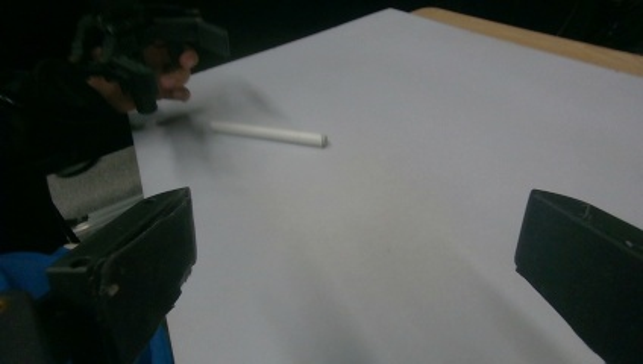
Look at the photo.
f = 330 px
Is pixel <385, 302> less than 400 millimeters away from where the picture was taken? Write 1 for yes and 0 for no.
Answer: 1
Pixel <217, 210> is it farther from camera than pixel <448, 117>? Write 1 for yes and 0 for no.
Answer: 0
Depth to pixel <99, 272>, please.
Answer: 55 millimeters.
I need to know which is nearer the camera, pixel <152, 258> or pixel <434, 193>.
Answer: Pixel <152, 258>.
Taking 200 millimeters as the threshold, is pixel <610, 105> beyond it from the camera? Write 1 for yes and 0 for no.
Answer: 1
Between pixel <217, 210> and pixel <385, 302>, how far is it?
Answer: 166 millimeters.
